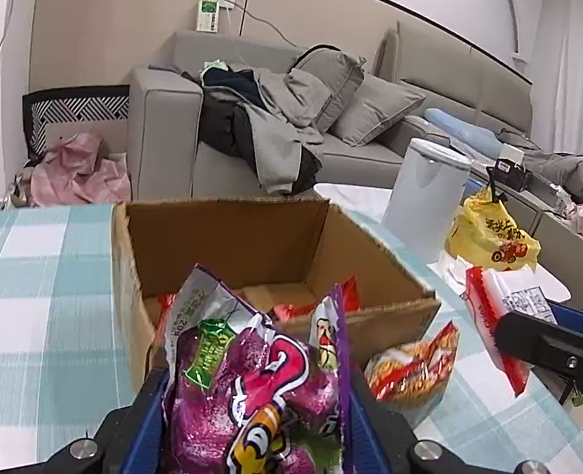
white cylindrical bin position in the image = (425, 194)
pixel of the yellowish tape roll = Not in this picture
distance from camera to the spot at pixel (35, 109) (inches) = 63
can see the open cardboard box = Yes
grey sofa (x, y) = (364, 161)
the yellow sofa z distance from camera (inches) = Not in the image
